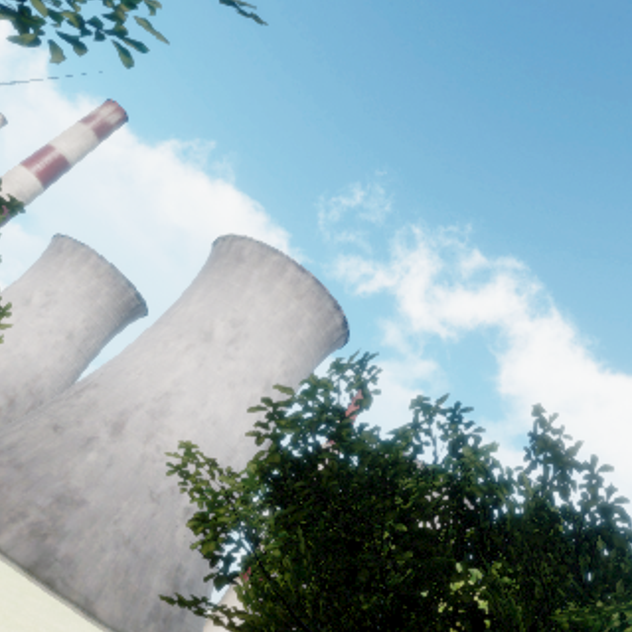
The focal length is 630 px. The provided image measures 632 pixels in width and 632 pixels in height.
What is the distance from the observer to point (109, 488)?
70.2 meters

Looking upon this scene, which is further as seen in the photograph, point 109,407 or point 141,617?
point 109,407

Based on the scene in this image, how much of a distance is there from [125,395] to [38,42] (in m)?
76.7

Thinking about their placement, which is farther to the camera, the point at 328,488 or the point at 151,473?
the point at 151,473

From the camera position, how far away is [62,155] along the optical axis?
66.4 meters

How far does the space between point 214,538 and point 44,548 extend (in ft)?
200

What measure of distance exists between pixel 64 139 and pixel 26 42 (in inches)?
2737

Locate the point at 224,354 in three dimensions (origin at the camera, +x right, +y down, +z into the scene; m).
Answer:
(-10.69, 4.24, 81.75)

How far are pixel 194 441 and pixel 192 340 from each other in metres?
12.5

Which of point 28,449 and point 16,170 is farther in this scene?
point 28,449

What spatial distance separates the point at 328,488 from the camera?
28.9ft

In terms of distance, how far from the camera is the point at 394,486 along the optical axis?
8377 millimetres

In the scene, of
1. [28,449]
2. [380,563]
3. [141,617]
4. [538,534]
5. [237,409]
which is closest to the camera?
[380,563]

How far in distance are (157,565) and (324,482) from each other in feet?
222

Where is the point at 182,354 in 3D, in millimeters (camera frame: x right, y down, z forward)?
(-15513, 4126, 80972)

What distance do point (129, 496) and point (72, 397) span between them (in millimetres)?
15022

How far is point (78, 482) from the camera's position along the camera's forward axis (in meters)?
69.5

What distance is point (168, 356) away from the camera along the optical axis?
266 ft

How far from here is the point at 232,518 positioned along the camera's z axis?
34.9 feet

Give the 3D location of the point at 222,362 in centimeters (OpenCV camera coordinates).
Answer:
(-1084, 518, 8132)

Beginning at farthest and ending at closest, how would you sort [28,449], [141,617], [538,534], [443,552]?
[28,449] → [141,617] → [443,552] → [538,534]

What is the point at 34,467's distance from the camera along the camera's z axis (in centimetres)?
7011

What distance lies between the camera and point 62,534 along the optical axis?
6613 centimetres
